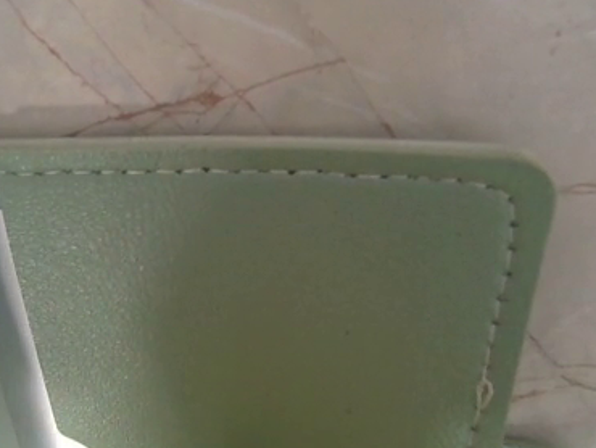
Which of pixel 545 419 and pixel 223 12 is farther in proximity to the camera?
pixel 545 419

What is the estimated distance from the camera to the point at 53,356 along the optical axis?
7.7 centimetres

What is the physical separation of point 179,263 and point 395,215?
2.4cm

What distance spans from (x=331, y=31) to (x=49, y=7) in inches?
1.13

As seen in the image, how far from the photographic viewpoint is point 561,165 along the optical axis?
7.0cm

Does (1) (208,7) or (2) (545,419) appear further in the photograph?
(2) (545,419)

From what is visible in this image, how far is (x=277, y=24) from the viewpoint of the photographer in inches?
2.54

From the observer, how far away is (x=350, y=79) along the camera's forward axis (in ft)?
0.219

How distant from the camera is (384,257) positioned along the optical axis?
0.231 ft

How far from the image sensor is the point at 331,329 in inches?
2.91

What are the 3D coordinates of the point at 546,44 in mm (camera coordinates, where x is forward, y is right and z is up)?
(65, 24, 17)

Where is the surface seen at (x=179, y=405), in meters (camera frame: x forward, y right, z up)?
(0.079, -0.015, -0.023)

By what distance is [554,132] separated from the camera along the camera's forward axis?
2.71 inches

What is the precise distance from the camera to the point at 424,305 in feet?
0.237

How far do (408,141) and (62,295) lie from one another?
1.72 inches

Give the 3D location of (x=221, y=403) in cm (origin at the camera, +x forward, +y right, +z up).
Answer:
(7.9, -1.0, -2.3)

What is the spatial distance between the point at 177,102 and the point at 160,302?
0.076 ft

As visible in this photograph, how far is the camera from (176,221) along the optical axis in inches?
2.74

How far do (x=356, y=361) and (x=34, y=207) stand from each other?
4.2 centimetres

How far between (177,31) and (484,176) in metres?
0.034
